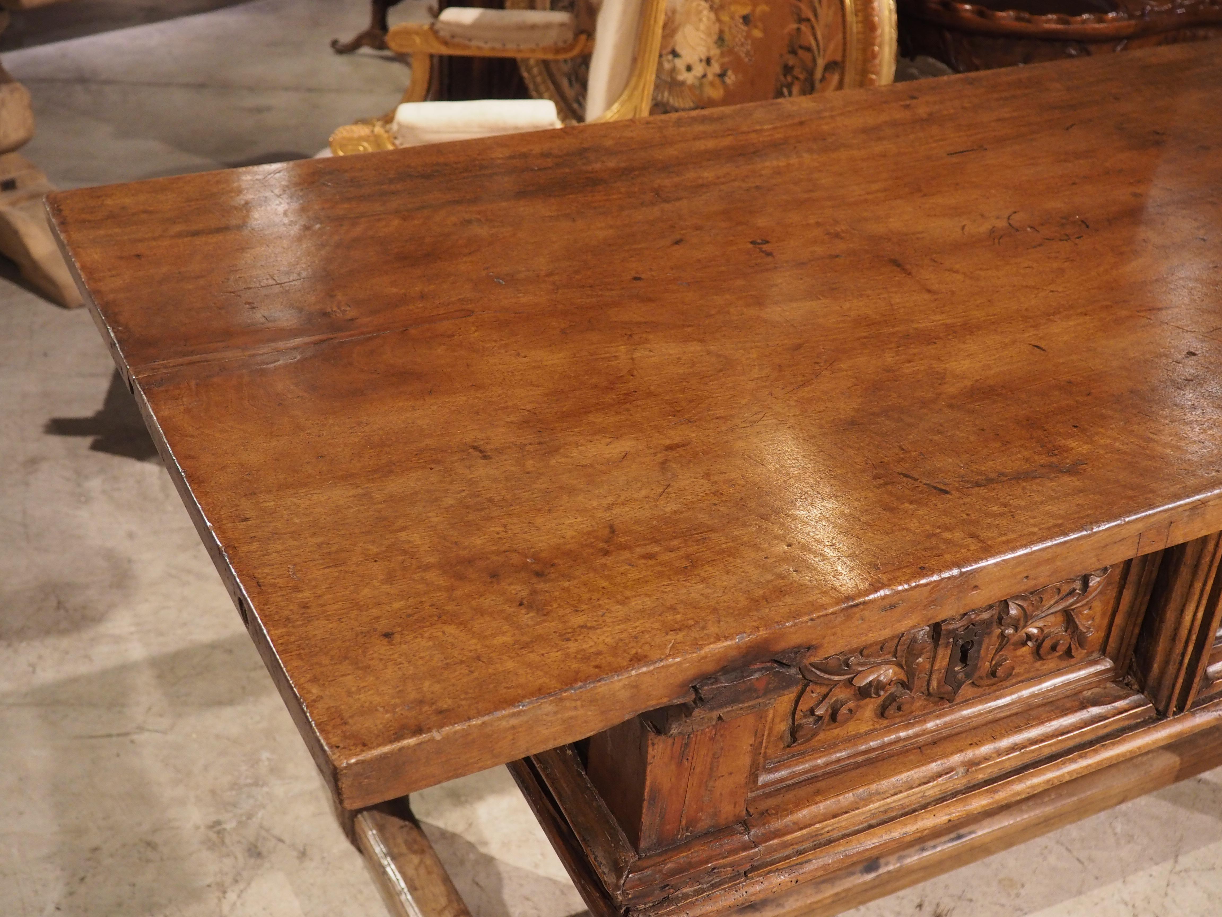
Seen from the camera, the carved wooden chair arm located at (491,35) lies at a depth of 3.06 meters.
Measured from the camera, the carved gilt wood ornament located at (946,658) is 2.05 meters away.
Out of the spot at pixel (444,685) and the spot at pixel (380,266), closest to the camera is the spot at pixel (444,685).
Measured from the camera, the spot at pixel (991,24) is 3.21 meters away.
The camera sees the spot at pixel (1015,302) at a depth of 2.12 meters.
